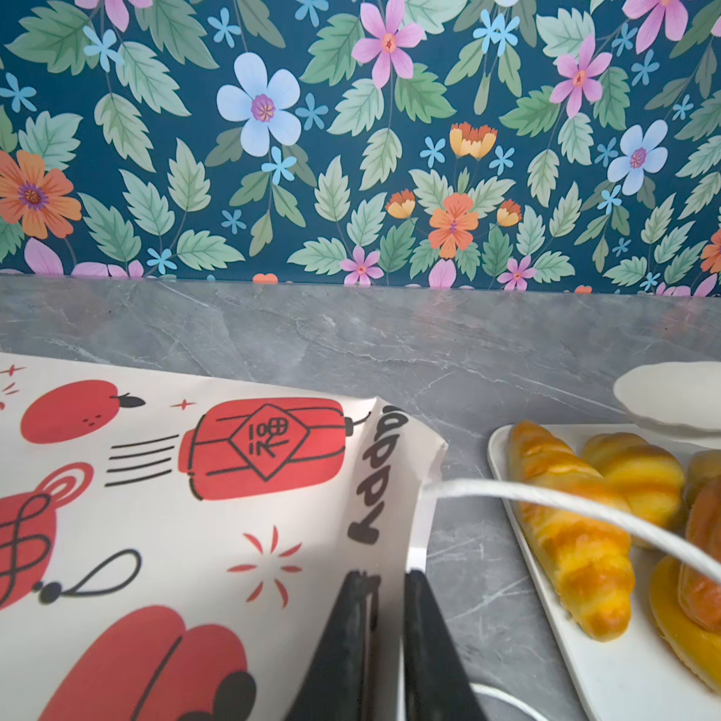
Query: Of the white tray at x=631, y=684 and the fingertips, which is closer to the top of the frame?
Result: The fingertips
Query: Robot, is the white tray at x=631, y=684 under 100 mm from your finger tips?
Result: No
